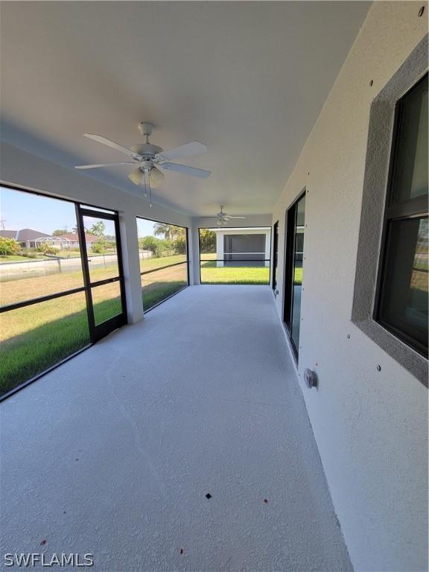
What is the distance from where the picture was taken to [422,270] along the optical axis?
0.80 m

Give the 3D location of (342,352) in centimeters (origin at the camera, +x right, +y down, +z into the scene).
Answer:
(72, 38, 122)

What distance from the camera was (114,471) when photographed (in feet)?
4.91

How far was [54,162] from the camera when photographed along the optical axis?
258 cm

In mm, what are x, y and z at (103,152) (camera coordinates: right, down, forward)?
(-1162, -1404, 2273)

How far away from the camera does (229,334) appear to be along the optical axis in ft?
12.3

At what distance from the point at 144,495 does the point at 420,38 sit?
8.10 feet

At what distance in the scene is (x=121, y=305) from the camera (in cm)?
426

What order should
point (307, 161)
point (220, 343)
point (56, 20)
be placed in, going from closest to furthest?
point (56, 20) < point (307, 161) < point (220, 343)

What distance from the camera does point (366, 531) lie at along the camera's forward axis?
927 mm

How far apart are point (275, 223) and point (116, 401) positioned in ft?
18.4

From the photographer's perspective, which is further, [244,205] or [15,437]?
[244,205]

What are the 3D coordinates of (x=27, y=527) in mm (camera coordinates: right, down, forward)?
(-1051, 1355, 1214)

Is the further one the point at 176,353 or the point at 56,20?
the point at 176,353

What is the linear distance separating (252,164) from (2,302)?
3416 mm

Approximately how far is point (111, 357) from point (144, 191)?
2.98 meters

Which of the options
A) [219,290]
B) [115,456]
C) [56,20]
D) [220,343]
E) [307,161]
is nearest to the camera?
[56,20]

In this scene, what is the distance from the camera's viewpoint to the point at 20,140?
2.04m

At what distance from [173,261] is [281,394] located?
5.73 metres

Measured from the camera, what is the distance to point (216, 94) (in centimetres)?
147

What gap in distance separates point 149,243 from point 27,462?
5.11m

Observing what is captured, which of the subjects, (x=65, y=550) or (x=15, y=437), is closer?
(x=65, y=550)

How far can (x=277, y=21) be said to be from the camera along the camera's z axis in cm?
98
